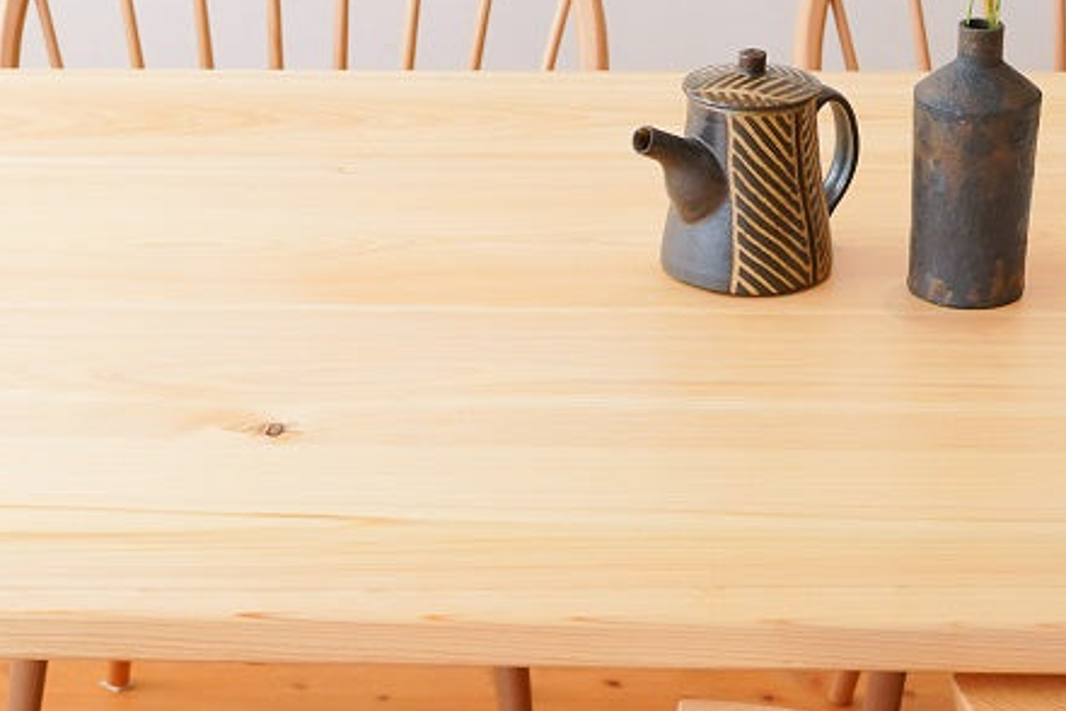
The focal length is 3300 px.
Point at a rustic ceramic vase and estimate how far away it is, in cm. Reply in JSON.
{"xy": [972, 175], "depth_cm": 181.8}
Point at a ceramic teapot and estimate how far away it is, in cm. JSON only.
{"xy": [752, 177], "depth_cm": 184.4}
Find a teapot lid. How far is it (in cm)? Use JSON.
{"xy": [752, 83], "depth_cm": 183.6}
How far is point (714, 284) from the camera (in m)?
1.879
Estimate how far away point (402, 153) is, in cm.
209.9
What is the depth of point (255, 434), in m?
1.746
